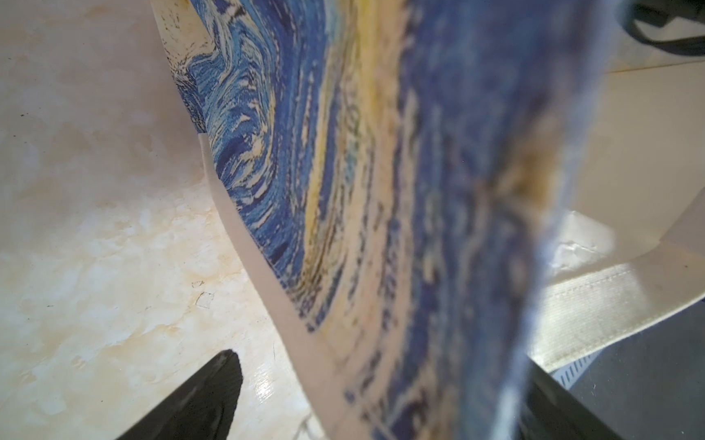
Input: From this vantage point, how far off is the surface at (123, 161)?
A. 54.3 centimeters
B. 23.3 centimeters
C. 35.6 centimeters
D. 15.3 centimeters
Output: B
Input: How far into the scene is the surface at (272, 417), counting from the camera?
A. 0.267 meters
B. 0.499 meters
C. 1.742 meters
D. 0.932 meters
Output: A
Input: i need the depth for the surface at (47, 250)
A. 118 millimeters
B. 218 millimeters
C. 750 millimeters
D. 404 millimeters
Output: B
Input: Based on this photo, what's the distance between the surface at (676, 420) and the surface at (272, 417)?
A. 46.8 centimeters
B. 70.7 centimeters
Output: B
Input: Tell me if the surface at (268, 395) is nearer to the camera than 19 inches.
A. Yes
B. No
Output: A
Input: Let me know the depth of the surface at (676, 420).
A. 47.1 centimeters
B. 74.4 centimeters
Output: A
